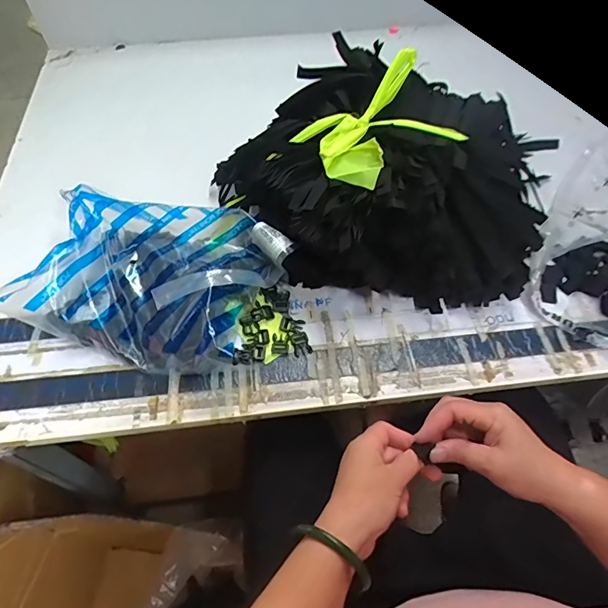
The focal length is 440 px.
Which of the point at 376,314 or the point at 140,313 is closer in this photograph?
the point at 140,313

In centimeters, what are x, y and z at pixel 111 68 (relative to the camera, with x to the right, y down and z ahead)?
(-43.4, -53.1, 99.3)

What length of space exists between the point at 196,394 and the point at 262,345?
0.100m

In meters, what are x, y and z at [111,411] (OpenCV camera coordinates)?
(-0.230, 0.128, 0.525)

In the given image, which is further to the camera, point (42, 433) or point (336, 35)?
point (336, 35)

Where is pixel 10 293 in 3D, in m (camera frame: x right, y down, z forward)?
(-0.351, -0.012, 0.525)

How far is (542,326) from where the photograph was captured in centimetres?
59.2

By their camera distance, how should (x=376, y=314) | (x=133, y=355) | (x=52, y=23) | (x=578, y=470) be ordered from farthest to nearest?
(x=52, y=23) > (x=376, y=314) > (x=133, y=355) > (x=578, y=470)

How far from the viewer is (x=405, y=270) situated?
0.569 m

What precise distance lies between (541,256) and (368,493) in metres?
0.433

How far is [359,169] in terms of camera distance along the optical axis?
1.654 ft

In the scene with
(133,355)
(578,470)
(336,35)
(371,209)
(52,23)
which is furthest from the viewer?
(52,23)

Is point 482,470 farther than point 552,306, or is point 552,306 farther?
point 552,306

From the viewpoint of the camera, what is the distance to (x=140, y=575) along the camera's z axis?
1112 millimetres

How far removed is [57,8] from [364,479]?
113.9 centimetres

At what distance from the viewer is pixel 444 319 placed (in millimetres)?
592

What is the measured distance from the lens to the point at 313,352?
566 millimetres

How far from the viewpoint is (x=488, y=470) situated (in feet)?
1.246

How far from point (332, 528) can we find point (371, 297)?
0.339 m

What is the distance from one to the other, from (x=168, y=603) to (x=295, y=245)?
57.7 centimetres

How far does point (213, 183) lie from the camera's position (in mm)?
730

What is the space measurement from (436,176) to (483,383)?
0.259m

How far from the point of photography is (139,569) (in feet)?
3.662
